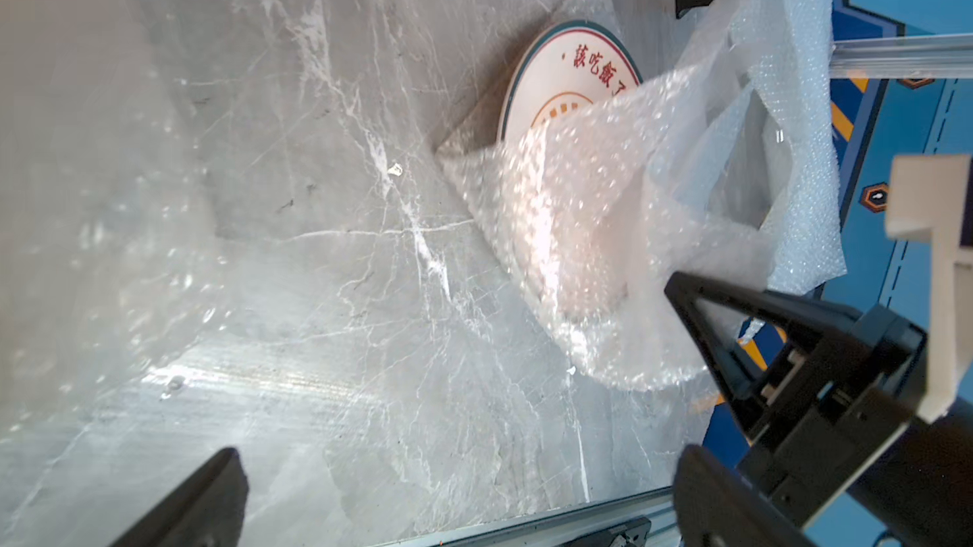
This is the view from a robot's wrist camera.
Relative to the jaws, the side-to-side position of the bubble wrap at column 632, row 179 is 3.4 inches right.
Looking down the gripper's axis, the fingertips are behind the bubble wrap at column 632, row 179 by 5.8 inches.
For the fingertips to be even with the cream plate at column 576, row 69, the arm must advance 8.6 inches.
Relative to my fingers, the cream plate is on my right.
